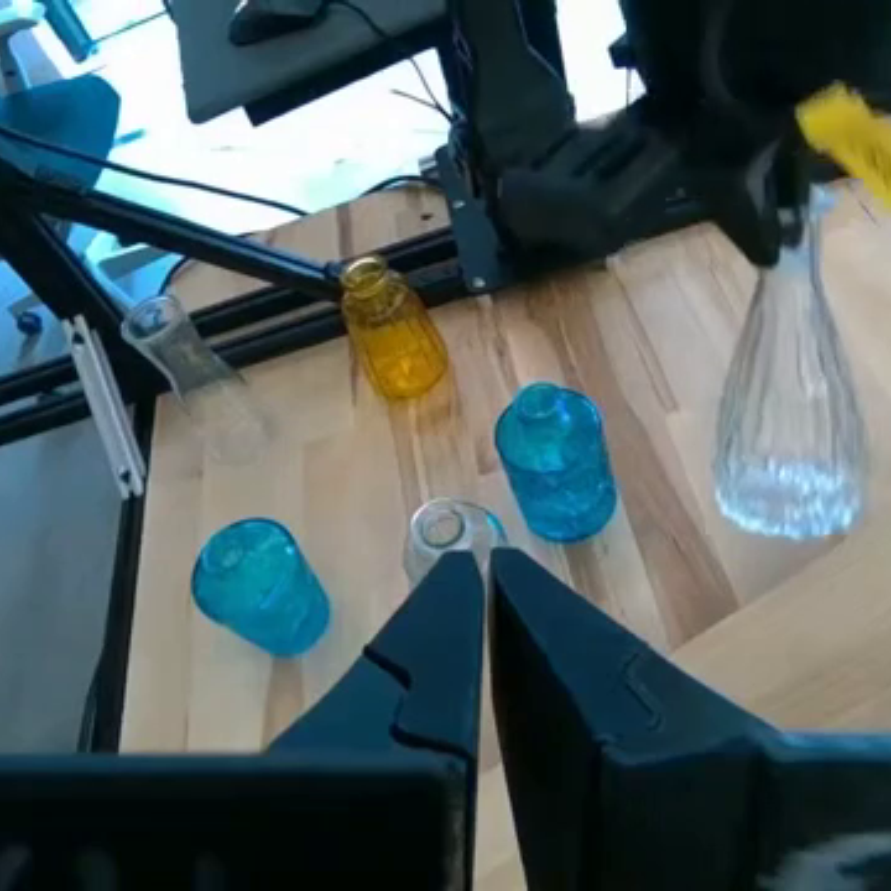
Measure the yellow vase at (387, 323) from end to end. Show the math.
Real span ≈ 11.3 cm
Edge pixels: (356, 260), (422, 393)
Span in pixels = √((422 − 356)² + (393 − 260)²) = 148 px
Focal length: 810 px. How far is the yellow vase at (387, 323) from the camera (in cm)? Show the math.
Depth = focal length × real span / span in pixels = 810 × 11.3 / 148 = 61.8 cm
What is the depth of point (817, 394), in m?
0.34
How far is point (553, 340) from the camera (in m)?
0.62
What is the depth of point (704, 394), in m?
0.55
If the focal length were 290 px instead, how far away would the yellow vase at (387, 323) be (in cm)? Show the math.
Depth = focal length × real span / span in pixels = 290 × 11.3 / 148 = 22.1 cm
